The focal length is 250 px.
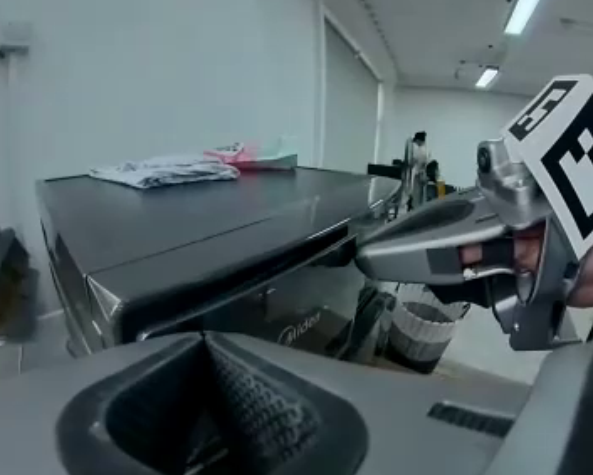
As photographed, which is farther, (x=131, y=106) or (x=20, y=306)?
(x=131, y=106)

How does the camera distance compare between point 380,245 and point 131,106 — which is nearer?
point 380,245

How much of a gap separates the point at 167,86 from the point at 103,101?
0.962 ft

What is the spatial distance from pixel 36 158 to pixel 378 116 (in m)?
5.995

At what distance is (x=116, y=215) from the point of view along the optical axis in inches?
7.26

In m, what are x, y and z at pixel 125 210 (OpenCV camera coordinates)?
(-0.160, -0.023, 0.202)

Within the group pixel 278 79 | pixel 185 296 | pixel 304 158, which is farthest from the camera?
pixel 304 158

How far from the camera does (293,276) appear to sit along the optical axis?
17.1 cm

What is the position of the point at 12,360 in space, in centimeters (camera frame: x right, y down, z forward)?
(-57.1, 30.7, 30.1)

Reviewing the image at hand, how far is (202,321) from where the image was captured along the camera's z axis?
0.127m

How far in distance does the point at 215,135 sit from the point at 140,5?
67.5 centimetres

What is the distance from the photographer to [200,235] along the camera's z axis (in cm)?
17.1

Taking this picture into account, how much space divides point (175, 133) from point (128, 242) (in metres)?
0.966

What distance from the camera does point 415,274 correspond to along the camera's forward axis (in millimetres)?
181

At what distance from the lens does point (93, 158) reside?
0.624m

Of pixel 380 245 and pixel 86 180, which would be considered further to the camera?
pixel 86 180

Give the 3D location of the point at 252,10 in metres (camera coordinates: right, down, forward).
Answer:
(-0.147, -1.305, 1.144)

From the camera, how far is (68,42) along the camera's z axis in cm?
41.9

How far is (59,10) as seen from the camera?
1.151 ft

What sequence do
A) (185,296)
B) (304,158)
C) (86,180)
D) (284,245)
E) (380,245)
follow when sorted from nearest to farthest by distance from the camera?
(185,296) → (284,245) → (380,245) → (86,180) → (304,158)

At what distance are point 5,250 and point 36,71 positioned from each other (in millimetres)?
544

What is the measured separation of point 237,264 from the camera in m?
0.145

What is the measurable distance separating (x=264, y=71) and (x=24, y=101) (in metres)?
1.327
